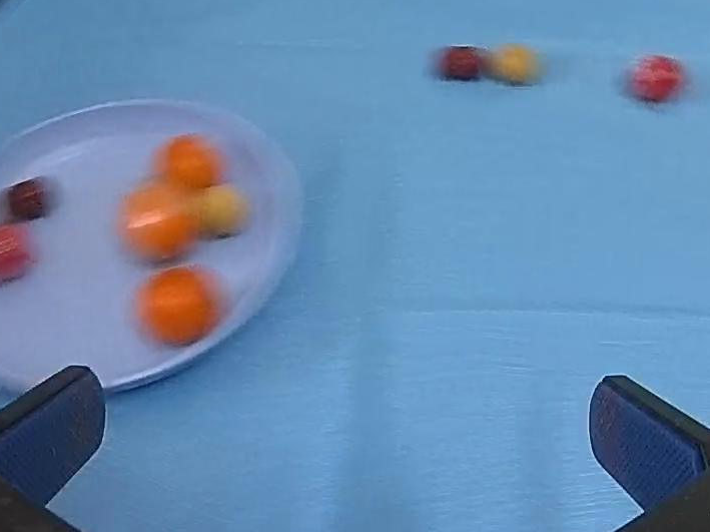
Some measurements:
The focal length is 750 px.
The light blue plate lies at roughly 13.8 in from the camera.
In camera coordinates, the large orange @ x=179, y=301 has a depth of 12.7 in.
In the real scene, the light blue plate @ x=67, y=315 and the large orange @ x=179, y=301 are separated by 2.8 in, point to point.
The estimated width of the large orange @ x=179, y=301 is 1.5 in.
